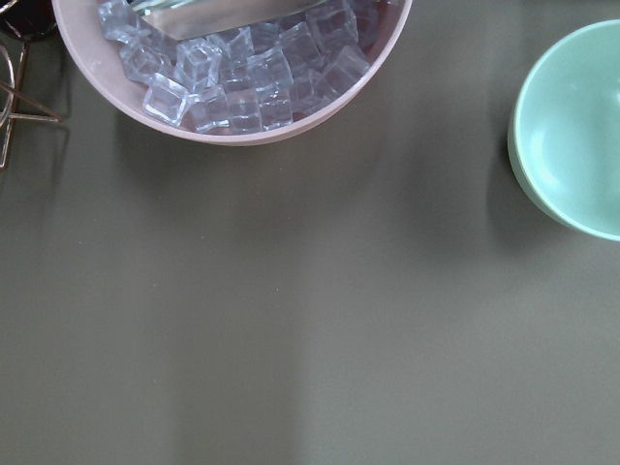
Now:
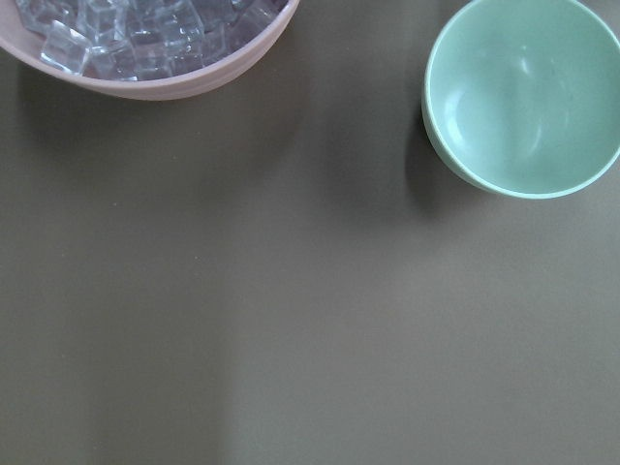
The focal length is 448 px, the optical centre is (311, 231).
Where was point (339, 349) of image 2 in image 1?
[416, 384]
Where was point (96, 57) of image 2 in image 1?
[192, 105]
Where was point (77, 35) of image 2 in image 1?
[175, 85]
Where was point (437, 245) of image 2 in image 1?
[519, 282]
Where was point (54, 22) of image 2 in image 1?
[156, 75]
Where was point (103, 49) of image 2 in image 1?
[198, 98]
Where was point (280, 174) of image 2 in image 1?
[359, 209]
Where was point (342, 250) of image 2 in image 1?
[420, 285]
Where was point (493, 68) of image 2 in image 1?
[583, 99]
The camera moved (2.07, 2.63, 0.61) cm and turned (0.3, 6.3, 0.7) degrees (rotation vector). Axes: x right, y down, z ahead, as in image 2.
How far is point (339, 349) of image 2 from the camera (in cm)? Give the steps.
Same point in image 1: (416, 384)
Lens distortion: small
Without the rotation = (416, 384) rotated by (-0.3, -6.3, -0.7) degrees = (367, 383)
Disparity in y = 383 - 349 = 34 px
Pixels from centre = 383 - 231 = 152 px
Depth = (focal length × move down - pixels from centre × move ahead) / disparity = (448 × 2.63 - 152 × 0.61) / 34 = (1178.24 - 92.72) / 34 = 1085.52 / 34 = 31.9 cm
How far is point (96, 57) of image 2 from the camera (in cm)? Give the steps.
Same point in image 1: (192, 105)
Lens distortion: small
Without the rotation = (192, 105) rotated by (-0.3, -6.3, -0.7) degrees = (136, 105)
Disparity in y = 105 - 57 = 48 px
Pixels from centre = 105 - 231 = -126 px
Depth = (focal length × move down - pixels from centre × move ahead) / disparity = (448 × 2.63 - (-126) × 0.61) / 48 = (1178.24 - (-76.86)) / 48 = 1255.1 / 48 = 26.1 cm
